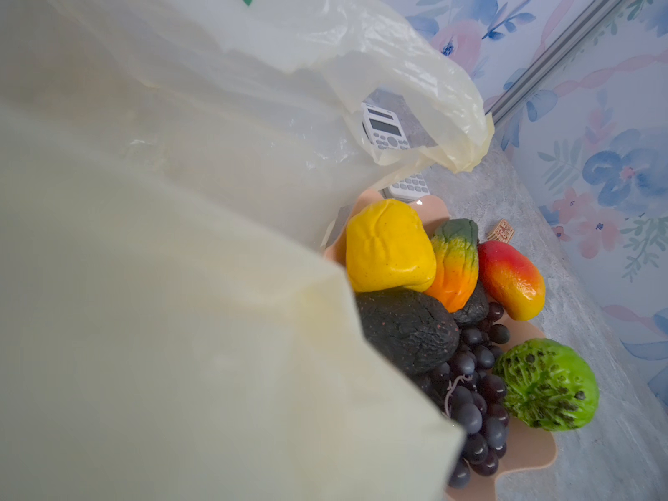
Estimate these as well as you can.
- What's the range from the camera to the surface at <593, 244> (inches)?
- Around 22.9 inches.
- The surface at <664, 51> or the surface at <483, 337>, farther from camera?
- The surface at <664, 51>.
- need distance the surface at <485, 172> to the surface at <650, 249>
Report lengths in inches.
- Around 12.4 inches.
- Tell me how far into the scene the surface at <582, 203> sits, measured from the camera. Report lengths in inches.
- Around 23.5 inches.
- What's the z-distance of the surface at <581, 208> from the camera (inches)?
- Around 23.5 inches.
